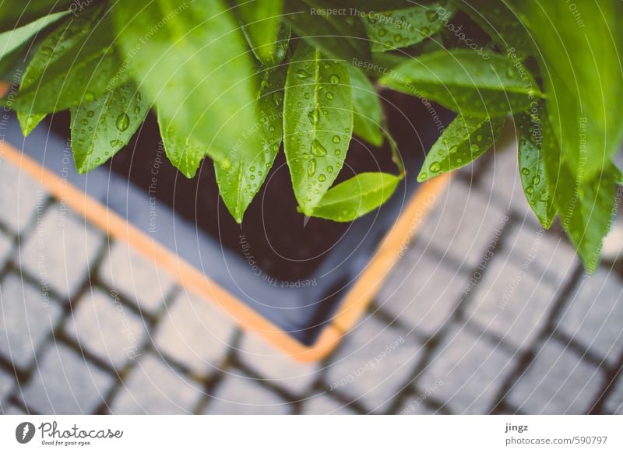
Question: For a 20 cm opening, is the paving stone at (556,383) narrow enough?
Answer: Yes

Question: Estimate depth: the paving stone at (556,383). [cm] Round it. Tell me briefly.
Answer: Depth: 65 cm.

